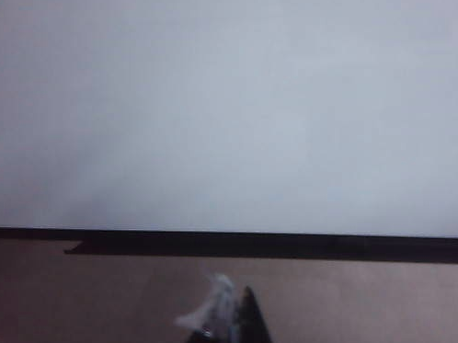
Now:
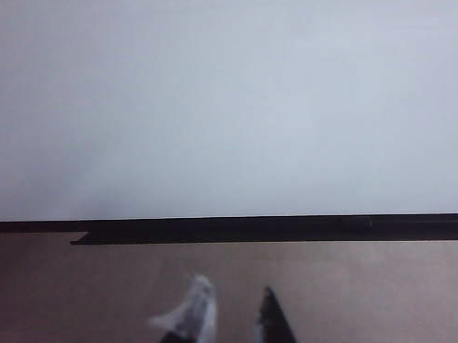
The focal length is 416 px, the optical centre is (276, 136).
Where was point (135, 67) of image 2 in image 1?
[137, 80]
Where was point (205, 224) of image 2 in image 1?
[198, 238]
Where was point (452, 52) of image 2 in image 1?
[448, 79]
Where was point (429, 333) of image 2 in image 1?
out of view
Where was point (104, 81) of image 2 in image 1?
[106, 92]
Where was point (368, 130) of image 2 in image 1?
[363, 150]
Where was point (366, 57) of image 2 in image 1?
[364, 79]
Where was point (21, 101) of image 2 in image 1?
[22, 108]
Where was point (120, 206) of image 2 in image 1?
[114, 216]
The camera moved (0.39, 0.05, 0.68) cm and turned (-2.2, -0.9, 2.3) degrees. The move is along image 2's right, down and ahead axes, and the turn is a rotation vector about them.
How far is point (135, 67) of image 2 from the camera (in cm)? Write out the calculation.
Same point in image 1: (137, 80)
Lens distortion: small
With the camera's turn undone = (137, 80) rotated by (2.2, 0.9, -2.3) degrees = (141, 69)
Disparity in x = 141 − 135 = 6 px, too small to triangulate
Depth ≈ 42.0 cm
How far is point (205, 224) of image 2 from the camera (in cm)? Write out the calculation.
Same point in image 1: (198, 238)
Lens distortion: small
With the camera's turn undone = (198, 238) rotated by (2.2, 0.9, -2.3) degrees = (209, 224)
Disparity in x = 209 − 205 = 4 px, too small to triangulate
Depth ≈ 51.0 cm
